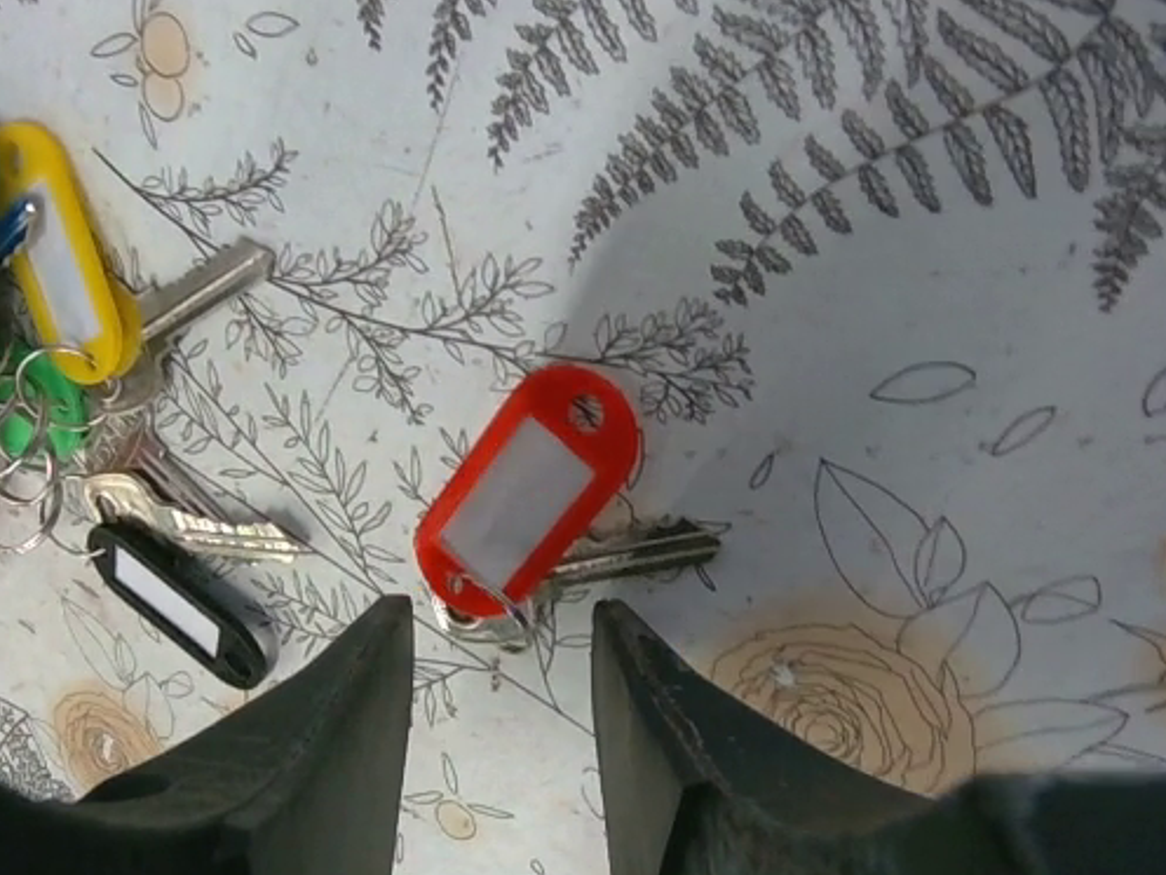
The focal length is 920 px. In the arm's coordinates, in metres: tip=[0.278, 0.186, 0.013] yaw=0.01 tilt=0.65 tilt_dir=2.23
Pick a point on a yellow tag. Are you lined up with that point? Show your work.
Yellow tag: at (57, 268)
Spot straight below the gripper: (505, 613)
Gap right in the picture ≈ -0.092 m
Gap up in the picture ≈ 0.051 m
Picture right, in the arm's axes = (cos(yaw), sin(yaw)) = (cos(0.01), sin(0.01)) = (1.000, 0.010)
Picture up, in the arm's axes = (-sin(yaw), cos(yaw)) = (-0.010, 1.000)
Move = gap right * picture right + gap up * picture up = -0.092 * (1.000, 0.010) + 0.051 * (-0.010, 1.000) = (-0.093, 0.050) m
Target = tip + move = (0.278, 0.186) + (-0.093, 0.050) = (0.185, 0.236) m
Length of the move = sqrt((-0.093)^2 + 0.050^2) = 0.106 m
Lined up (within 0.02 m)? 0.106 >= 0.02, so no
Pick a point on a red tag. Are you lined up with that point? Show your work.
Red tag: at (557, 451)
Spot straight below the gripper: (505, 613)
Gap right in the picture ≈ 0.008 m
Gap up in the picture ≈ 0.028 m
Picture right, in the arm's axes = (cos(yaw), sin(yaw)) = (cos(0.01), sin(0.01)) = (1.000, 0.010)
Picture up, in the arm's axes = (-sin(yaw), cos(yaw)) = (-0.010, 1.000)
Move = gap right * picture right + gap up * picture up = 0.008 * (1.000, 0.010) + 0.028 * (-0.010, 1.000) = (0.008, 0.028) m
Target = tip + move = (0.278, 0.186) + (0.008, 0.028) = (0.286, 0.214) m
Length of the move = sqrt(0.008^2 + 0.028^2) = 0.029 m
Lined up (within 0.02 m)? 0.029 >= 0.02, so no
